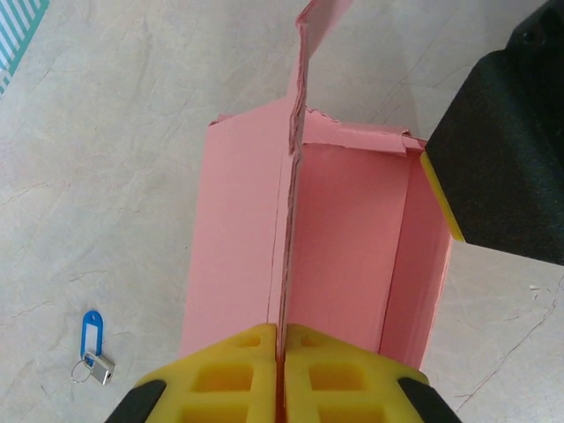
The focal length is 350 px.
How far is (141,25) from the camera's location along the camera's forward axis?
272 millimetres

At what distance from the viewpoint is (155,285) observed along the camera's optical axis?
26.5 cm

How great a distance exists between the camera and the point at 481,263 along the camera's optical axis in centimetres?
17.2

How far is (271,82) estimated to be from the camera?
0.222 meters

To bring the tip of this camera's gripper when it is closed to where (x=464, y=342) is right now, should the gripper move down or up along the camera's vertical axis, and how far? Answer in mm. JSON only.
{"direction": "down", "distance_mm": 31}

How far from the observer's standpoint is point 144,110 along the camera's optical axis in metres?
0.270

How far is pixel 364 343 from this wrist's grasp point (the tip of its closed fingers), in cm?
10.5

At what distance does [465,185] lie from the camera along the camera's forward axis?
0.360ft

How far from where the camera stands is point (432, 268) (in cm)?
16.7

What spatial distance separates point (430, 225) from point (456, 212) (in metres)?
0.051

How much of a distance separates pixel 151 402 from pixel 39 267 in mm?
344

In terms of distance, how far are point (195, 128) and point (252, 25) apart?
79mm

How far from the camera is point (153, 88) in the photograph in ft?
0.872

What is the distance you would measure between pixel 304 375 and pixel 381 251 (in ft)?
0.411

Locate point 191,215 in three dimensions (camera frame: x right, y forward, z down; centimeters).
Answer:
(-6.2, 25.0, 0.2)

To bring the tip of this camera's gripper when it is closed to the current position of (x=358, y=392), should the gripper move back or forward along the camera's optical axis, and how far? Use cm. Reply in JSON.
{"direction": "back", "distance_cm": 3.3}

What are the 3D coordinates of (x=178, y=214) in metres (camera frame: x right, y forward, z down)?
(-0.073, 0.255, 0.001)

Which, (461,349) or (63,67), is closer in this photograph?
(461,349)

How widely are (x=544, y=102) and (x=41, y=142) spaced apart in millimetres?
381

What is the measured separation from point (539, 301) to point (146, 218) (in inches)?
9.95

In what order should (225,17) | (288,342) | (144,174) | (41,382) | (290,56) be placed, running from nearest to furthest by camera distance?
(288,342) → (290,56) → (225,17) → (144,174) → (41,382)

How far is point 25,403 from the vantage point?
339 millimetres

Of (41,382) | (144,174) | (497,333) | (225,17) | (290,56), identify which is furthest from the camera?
(41,382)

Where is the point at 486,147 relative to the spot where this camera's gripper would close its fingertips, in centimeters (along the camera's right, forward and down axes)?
(6.0, 0.6, -5.4)

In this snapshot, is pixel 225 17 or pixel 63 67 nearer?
pixel 225 17

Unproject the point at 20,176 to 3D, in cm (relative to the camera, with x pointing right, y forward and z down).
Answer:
(-25.7, 34.3, -3.6)

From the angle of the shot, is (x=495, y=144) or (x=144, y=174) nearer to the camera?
(x=495, y=144)
